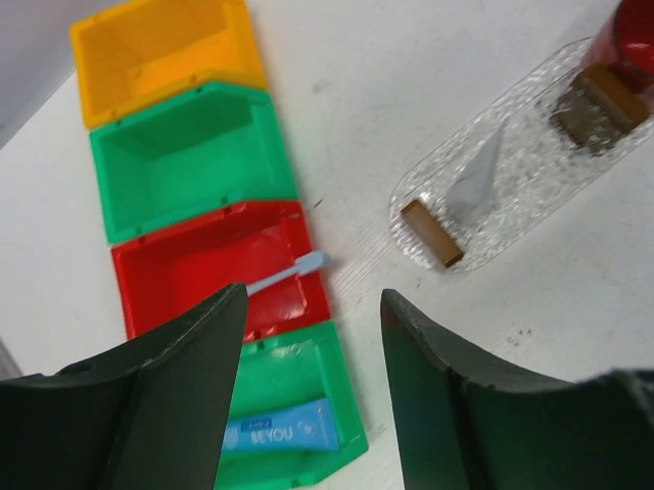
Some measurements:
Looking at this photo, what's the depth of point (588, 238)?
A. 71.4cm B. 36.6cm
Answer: B
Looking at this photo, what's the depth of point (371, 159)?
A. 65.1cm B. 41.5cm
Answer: B
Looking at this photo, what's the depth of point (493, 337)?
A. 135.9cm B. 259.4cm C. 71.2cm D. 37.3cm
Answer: D
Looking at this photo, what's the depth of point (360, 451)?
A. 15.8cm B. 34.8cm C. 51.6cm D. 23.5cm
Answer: B
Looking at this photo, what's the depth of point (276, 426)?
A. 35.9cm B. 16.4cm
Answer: A
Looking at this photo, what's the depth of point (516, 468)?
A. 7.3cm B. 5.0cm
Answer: B
